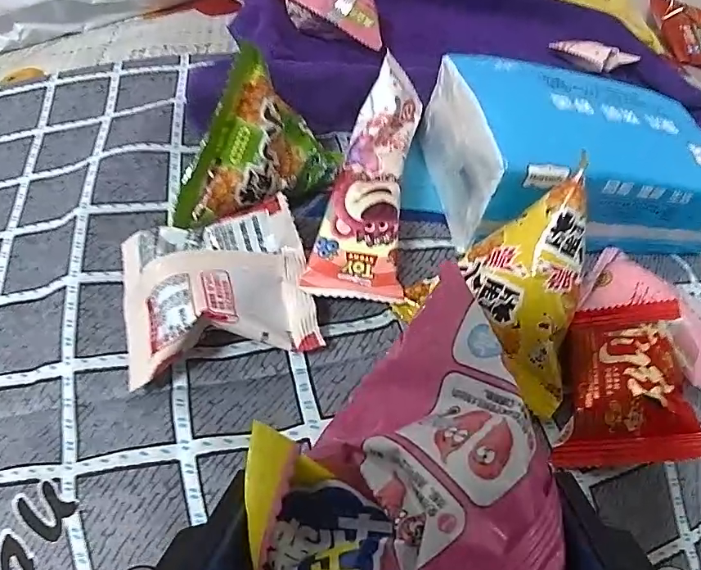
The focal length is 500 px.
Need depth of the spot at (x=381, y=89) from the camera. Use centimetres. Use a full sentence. The distance from the camera to the spot at (x=381, y=89) is 21.6 centimetres.
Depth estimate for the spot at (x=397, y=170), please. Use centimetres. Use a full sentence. Looking through the camera, the spot at (x=397, y=170) is about 19.8 centimetres away.
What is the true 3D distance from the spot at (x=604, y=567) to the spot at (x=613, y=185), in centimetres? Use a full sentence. The distance from the spot at (x=604, y=567) to the spot at (x=613, y=185) is 16.1 centimetres.
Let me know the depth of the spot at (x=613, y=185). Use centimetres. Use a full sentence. The spot at (x=613, y=185) appears at a camera distance of 18.5 centimetres.
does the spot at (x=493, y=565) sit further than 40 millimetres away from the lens yes
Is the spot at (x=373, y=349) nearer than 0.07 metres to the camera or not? no
